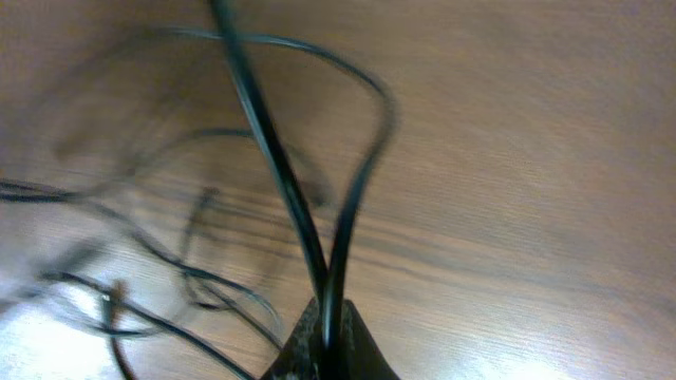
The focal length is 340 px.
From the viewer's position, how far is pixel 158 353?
0.233m

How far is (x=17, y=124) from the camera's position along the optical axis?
0.256m

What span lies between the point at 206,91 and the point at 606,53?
24.9 centimetres

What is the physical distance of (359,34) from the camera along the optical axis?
0.719 ft

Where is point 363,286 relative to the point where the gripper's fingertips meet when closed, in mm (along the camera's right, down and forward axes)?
(18, 26, 119)

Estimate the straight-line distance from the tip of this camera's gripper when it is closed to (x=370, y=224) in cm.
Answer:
12.2

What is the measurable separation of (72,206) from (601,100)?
0.355 m

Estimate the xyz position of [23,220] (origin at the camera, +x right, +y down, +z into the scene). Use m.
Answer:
(-0.231, 0.023, 0.252)

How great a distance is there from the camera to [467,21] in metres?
0.209

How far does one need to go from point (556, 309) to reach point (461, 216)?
7.5 cm

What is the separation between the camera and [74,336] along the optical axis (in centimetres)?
24.3

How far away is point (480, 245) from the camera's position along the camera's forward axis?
0.204 m

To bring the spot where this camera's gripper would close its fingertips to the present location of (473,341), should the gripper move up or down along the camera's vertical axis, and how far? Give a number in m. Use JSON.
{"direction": "down", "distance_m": 0.056}

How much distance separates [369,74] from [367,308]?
0.483 ft

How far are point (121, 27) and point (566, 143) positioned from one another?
30.6 centimetres

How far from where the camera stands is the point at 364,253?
0.702 ft

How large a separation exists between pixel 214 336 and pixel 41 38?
25.5 centimetres

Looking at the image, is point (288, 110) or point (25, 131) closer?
point (288, 110)

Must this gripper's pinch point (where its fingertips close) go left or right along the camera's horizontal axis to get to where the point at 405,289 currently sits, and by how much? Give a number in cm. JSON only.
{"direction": "right", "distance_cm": 4.3}

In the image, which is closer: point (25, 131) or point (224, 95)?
point (224, 95)

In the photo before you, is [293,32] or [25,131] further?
[25,131]

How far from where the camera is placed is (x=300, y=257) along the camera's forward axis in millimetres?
220

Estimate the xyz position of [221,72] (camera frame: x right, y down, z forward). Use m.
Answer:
(-0.077, -0.079, 0.232)

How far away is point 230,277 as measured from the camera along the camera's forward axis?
227mm

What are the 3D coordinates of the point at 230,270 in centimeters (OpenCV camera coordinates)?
(-6.9, 5.4, 22.7)
